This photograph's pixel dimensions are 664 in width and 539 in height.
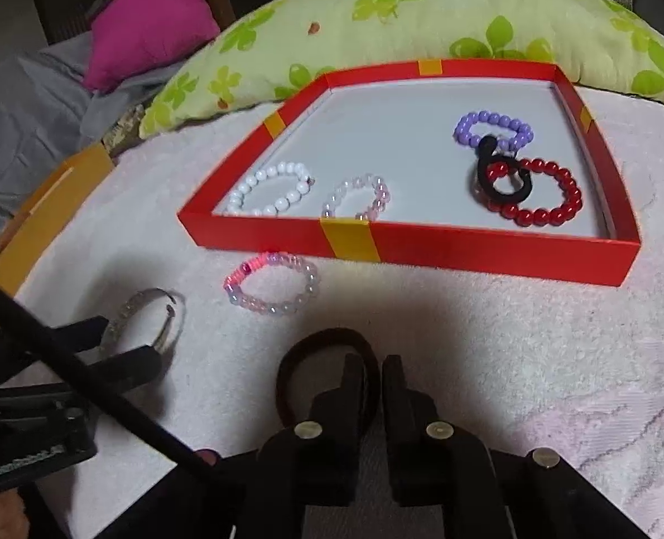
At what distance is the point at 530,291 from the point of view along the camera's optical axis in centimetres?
13.9

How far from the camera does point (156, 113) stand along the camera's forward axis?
50.0 cm

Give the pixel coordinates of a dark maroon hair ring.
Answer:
(301, 348)

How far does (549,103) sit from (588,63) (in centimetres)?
10.8

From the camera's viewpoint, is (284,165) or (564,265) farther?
(284,165)

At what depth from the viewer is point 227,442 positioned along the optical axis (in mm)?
136

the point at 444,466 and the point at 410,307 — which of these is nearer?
the point at 444,466

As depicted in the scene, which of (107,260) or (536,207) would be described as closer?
(536,207)

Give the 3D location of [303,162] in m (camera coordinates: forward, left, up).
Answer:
(0.267, 0.024, 0.086)

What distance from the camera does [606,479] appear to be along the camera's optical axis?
0.076 meters

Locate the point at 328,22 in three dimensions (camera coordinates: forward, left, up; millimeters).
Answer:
(352, 14, 313)

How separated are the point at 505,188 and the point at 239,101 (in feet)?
1.320

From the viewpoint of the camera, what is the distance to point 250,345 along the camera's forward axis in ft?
0.552

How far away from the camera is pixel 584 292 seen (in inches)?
5.09

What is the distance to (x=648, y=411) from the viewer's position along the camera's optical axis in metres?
0.084

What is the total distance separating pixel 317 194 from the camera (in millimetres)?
230

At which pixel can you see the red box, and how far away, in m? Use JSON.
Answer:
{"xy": [474, 250], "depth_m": 0.145}

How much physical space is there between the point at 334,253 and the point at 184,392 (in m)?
0.110

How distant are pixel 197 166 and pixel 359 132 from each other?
0.601 feet
